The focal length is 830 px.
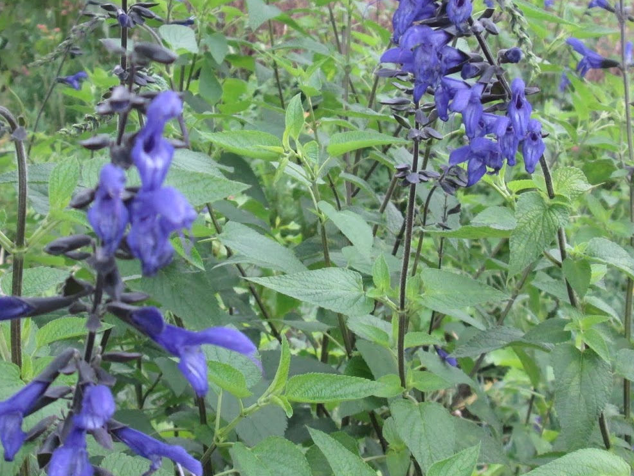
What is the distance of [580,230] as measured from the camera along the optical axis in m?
1.84

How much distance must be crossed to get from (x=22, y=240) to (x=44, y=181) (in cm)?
22

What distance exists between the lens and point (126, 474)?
3.42 ft

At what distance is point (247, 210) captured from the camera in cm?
206

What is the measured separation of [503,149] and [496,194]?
96.8 inches

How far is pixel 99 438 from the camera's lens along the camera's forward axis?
2.61ft

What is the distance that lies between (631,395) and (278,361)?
1.02m

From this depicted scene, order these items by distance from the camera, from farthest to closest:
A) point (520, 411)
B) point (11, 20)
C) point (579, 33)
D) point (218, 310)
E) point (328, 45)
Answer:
point (11, 20), point (520, 411), point (328, 45), point (579, 33), point (218, 310)

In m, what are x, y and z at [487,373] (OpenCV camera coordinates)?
(0.53, 0.42, 2.62)

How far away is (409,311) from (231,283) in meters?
0.52

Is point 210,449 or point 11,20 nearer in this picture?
point 210,449

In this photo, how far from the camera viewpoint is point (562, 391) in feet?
4.75

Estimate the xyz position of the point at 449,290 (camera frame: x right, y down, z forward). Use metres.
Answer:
(0.22, 0.09, 1.40)

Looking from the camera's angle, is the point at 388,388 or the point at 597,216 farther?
the point at 597,216

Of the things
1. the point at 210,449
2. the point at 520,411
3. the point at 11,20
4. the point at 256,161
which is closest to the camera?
the point at 210,449

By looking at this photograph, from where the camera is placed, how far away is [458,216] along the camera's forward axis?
1982mm

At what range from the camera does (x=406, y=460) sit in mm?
1497

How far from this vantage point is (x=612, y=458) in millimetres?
1244

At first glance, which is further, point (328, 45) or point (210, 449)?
point (328, 45)

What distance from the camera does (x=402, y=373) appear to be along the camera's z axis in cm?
141

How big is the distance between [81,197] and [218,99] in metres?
1.51

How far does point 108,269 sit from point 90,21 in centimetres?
111

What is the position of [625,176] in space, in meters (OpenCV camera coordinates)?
(0.75, -0.15, 2.01)
